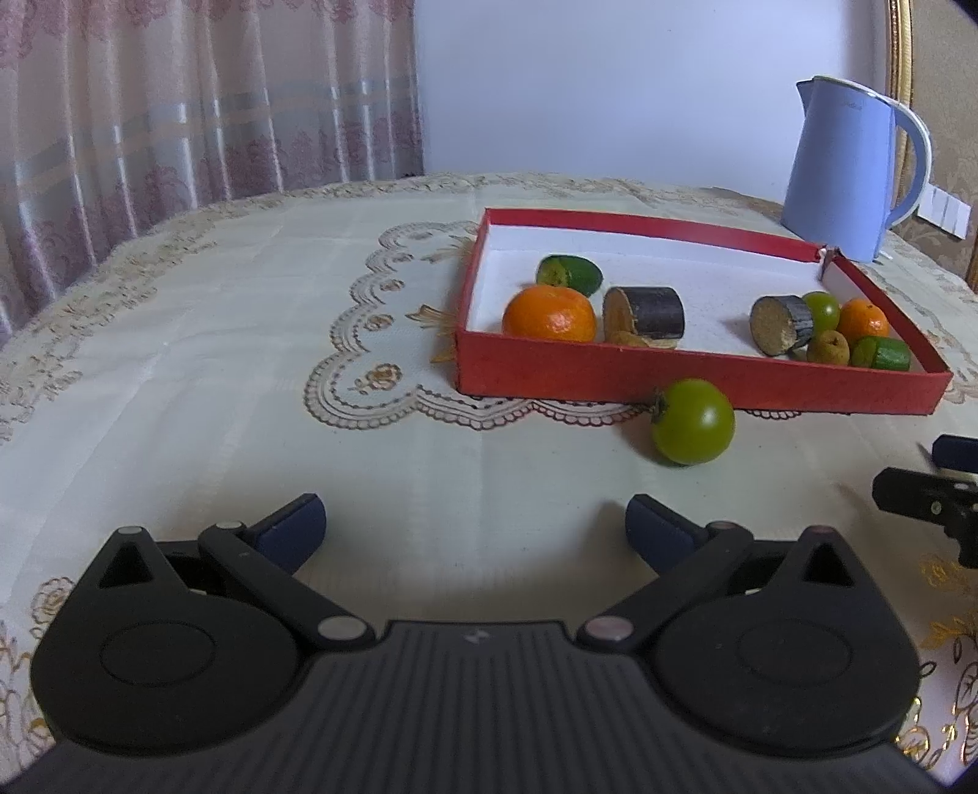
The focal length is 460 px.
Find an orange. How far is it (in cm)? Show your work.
Position in the image: (541, 313)
Edge pixels: (506, 308), (595, 316)
Apparent span = sqrt((595 - 506)^2 + (316 - 308)^2) = 89 px
Real span: about 4.3 cm
Depth = focal length * real span / apparent span = 460 * 4.3 / 89 = 22.2 cm
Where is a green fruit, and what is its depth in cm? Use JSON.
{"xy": [694, 422], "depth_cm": 15.6}
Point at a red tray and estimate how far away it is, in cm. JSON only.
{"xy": [701, 260], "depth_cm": 32.7}
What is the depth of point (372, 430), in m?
0.190
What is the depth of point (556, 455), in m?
0.178
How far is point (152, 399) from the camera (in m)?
0.206
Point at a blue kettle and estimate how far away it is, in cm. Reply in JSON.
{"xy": [840, 189], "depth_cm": 38.0}
